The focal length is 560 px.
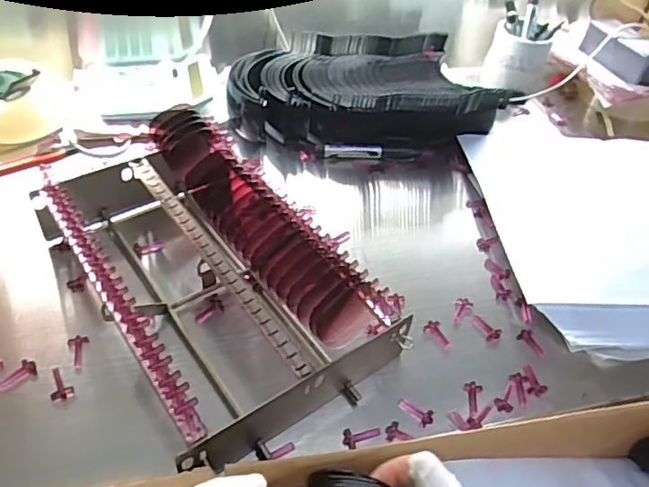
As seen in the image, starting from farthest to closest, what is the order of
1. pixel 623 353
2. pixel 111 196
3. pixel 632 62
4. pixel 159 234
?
pixel 632 62 > pixel 159 234 > pixel 111 196 > pixel 623 353

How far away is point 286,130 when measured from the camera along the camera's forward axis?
0.712 meters

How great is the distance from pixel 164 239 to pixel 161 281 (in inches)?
1.90

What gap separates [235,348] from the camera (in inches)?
22.85

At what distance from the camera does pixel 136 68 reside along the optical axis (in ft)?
2.477

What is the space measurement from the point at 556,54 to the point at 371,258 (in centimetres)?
51.5

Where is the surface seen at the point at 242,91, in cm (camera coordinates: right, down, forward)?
(-10.4, -19.3, 70.3)

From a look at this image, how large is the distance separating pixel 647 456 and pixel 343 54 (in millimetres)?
610

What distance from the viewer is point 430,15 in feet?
2.941

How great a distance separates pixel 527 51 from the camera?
834 mm

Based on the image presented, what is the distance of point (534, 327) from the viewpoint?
0.525 meters

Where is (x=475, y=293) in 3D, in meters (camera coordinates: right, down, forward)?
(0.149, 0.049, 0.552)

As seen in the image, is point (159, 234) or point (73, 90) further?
point (73, 90)

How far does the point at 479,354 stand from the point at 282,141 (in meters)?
0.372

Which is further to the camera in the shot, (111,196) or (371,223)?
(371,223)

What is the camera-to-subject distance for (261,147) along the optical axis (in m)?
0.725

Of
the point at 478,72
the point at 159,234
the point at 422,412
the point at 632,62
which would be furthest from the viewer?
the point at 478,72

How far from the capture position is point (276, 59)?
73.8 centimetres

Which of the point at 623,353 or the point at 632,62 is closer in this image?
the point at 623,353

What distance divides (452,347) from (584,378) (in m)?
0.119

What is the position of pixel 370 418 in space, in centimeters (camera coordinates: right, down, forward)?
(3.7, 14.1, 44.9)

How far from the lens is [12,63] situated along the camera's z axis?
0.732m
